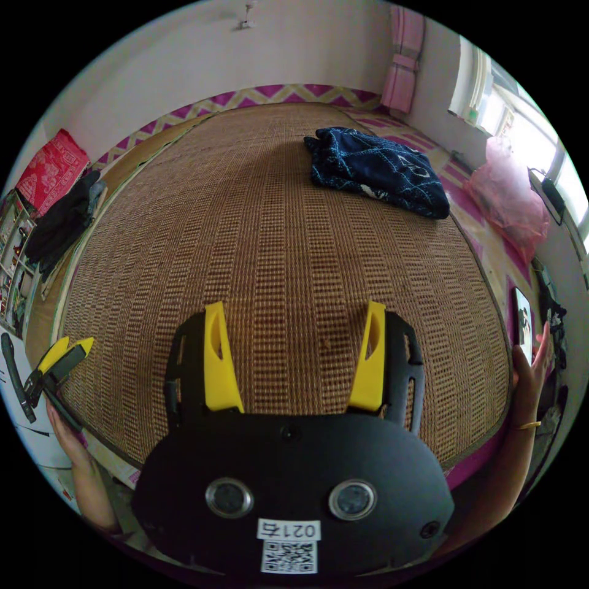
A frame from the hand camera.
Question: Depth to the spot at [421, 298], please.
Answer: 21.0 cm.

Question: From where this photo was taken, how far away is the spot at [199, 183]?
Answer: 33.6 cm.

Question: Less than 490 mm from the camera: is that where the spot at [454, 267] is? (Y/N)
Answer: Y.

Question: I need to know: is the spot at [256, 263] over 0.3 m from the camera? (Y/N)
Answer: N.

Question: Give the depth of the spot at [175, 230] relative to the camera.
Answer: 26.8 cm.

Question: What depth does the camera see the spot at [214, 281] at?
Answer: 21.8 cm.

